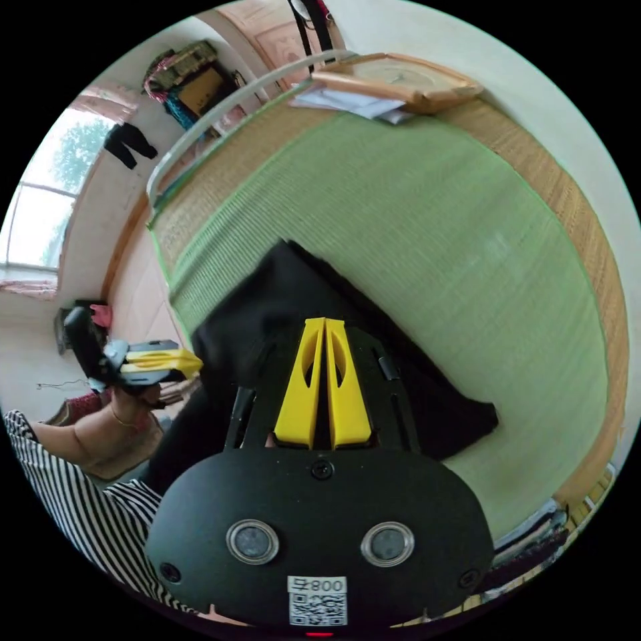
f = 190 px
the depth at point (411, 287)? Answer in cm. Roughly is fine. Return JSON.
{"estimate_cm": 20}
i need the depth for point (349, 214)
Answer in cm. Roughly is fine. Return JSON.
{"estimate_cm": 22}
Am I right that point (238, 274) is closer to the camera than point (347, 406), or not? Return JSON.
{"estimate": false}
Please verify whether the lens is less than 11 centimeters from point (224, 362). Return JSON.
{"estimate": false}
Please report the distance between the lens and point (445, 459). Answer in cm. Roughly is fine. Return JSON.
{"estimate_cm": 17}
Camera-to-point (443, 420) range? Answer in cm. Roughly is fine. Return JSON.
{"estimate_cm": 18}
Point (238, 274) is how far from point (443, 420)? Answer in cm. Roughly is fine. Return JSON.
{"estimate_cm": 34}
